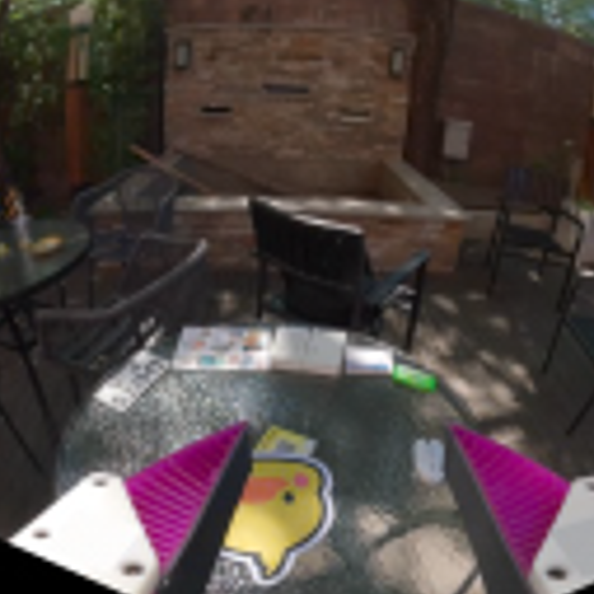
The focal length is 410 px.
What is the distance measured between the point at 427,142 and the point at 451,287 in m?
2.12

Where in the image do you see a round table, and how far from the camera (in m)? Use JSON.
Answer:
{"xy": [2, 273], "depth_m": 1.182}

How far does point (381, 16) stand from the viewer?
360.7 centimetres

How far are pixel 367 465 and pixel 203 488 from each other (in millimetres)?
603

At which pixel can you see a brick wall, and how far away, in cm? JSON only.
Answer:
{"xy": [292, 77], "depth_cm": 382.5}

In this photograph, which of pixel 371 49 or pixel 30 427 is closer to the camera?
pixel 30 427

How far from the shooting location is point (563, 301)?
97.32 inches

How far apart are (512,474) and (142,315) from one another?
3.565 feet

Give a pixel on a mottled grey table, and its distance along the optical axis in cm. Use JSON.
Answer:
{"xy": [376, 460], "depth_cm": 65.8}

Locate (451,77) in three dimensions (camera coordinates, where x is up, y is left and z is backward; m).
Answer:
(2.519, -1.706, -3.952)

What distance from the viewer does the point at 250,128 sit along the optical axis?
13.413ft

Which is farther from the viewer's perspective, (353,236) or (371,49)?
(371,49)

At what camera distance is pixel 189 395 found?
30.69 inches

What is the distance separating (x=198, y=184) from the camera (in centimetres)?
346.2

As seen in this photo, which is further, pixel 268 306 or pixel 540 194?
pixel 540 194

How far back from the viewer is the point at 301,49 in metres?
3.67

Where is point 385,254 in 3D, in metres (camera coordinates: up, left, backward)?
(0.292, -0.612, -2.784)

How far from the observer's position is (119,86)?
3.24 m

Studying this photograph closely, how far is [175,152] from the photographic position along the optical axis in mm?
4183

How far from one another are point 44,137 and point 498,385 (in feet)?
15.70
